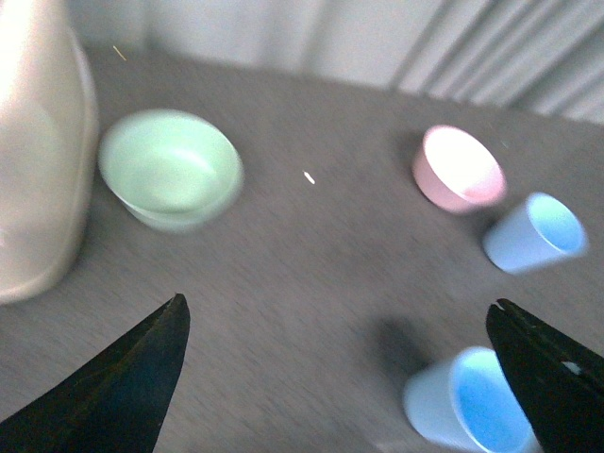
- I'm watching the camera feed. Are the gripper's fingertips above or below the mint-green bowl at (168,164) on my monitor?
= below
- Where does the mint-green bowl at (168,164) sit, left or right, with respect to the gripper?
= left
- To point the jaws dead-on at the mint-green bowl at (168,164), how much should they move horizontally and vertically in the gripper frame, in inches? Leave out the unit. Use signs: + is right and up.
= -5.7, -2.5
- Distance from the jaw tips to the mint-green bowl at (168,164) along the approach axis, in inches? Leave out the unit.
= 11.4
